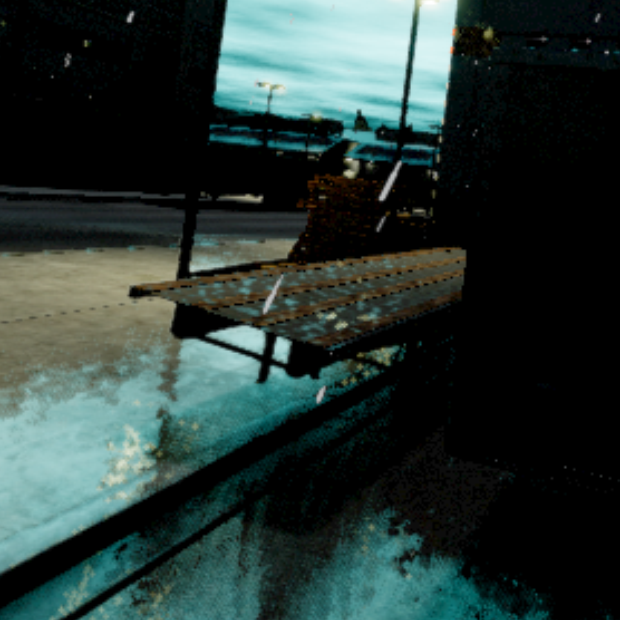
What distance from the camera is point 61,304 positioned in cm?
1307

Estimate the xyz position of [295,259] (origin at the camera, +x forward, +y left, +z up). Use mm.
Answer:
(17629, 295, 1302)

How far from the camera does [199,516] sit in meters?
6.59

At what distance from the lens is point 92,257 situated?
1863 centimetres

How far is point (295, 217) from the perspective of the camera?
154 ft

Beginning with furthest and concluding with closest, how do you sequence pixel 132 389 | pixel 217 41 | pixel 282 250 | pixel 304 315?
1. pixel 282 250
2. pixel 217 41
3. pixel 132 389
4. pixel 304 315

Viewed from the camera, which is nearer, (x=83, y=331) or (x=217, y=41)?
(x=83, y=331)

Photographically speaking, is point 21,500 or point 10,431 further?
point 10,431

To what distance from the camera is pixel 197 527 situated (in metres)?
6.41

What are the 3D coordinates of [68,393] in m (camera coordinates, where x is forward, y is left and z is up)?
(8.71, 2.55, -0.79)

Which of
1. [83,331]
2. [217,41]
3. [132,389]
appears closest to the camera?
[132,389]

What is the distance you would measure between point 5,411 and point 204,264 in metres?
11.6

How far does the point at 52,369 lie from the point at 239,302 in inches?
132

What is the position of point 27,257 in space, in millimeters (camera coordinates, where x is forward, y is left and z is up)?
(17621, 6260, 1388)

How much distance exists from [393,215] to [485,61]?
28.0 feet

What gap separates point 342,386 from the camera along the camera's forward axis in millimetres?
9696

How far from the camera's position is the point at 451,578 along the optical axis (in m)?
5.98

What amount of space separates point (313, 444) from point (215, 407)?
47.2 inches

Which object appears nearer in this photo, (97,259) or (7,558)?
(7,558)

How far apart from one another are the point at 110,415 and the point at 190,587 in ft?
9.26

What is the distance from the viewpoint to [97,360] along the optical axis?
1006 cm

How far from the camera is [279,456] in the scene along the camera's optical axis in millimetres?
7932

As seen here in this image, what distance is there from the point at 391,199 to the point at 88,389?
32.9ft
